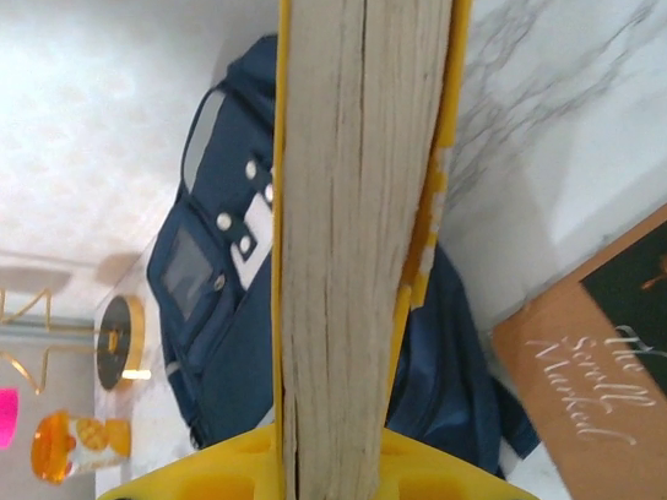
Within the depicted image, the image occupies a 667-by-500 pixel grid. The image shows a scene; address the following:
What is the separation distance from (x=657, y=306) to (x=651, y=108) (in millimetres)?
112

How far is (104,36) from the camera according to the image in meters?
0.449

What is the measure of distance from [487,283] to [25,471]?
0.831 m

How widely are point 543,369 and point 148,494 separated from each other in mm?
255

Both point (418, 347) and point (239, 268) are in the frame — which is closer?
point (418, 347)

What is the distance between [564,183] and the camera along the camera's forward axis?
29.8 cm

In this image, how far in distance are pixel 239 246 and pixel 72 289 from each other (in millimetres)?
539

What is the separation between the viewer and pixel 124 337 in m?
0.729

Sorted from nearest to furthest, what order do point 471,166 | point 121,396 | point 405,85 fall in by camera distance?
point 405,85, point 471,166, point 121,396

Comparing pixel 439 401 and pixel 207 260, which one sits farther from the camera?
pixel 207 260

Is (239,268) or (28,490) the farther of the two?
(28,490)

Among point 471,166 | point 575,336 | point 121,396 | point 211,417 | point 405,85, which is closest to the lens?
point 405,85

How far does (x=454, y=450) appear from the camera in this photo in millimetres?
280

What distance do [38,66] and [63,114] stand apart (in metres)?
0.063

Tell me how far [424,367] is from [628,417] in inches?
3.92

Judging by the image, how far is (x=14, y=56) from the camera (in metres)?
0.441

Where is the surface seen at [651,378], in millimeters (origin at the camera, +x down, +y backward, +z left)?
(62, -231, -152)

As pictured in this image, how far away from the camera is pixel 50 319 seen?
903 millimetres

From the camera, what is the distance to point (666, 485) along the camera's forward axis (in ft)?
0.700

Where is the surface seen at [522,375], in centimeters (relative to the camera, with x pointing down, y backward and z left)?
(7.3, -27.9, -11.0)

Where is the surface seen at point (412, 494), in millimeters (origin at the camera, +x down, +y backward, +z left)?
(36, -70, -12)

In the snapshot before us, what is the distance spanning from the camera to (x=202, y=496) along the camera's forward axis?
0.228 feet

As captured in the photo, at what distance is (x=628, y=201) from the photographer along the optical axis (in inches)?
10.65
